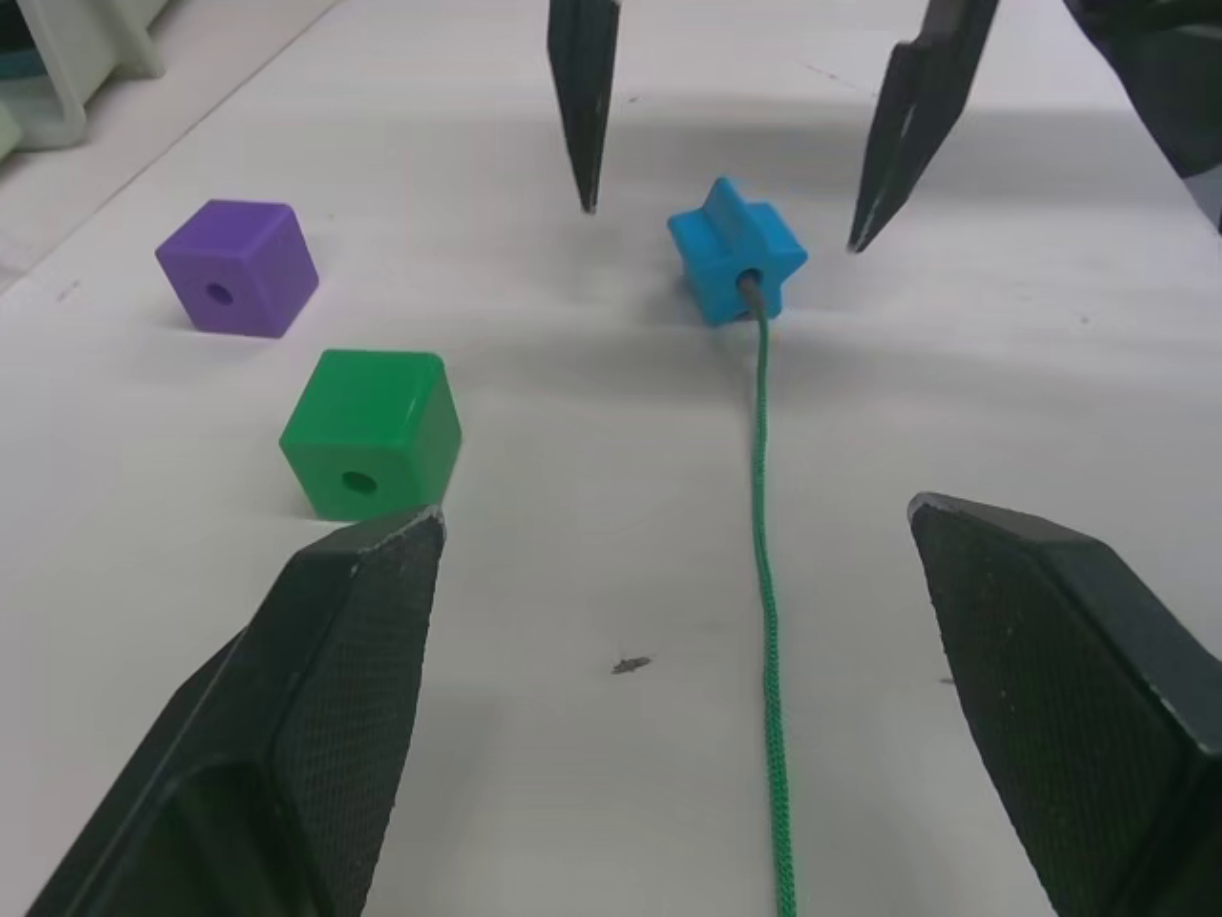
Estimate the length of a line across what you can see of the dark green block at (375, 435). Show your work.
True size: about 4.2 cm
Opposite edges: (281, 435), (461, 435)
Size in the image = 461 - 281 = 180 px
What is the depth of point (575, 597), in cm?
15.9
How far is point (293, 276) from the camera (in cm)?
22.7
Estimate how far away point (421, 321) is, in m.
0.227
